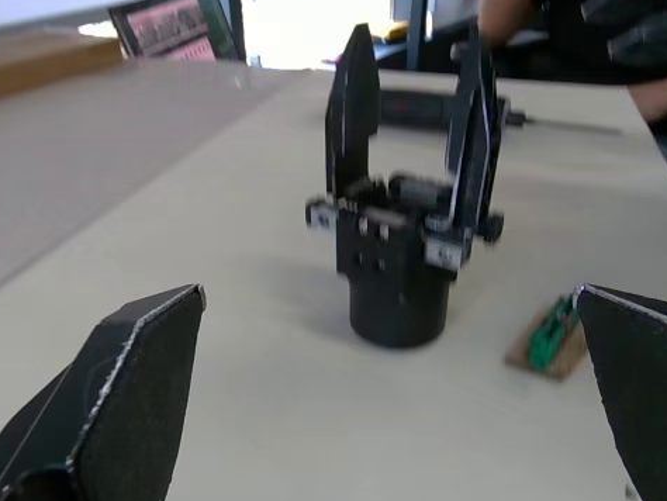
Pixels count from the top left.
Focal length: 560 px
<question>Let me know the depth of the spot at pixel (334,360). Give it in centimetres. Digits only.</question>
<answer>25.3</answer>
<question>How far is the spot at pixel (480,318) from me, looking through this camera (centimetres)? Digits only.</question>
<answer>27.9</answer>
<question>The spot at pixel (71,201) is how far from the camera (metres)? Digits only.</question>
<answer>0.403</answer>
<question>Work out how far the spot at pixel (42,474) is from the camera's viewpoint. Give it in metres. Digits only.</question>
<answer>0.057</answer>
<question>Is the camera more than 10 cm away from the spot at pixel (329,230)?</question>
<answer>Yes</answer>
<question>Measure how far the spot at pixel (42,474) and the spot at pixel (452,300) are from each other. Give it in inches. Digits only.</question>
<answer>10.0</answer>
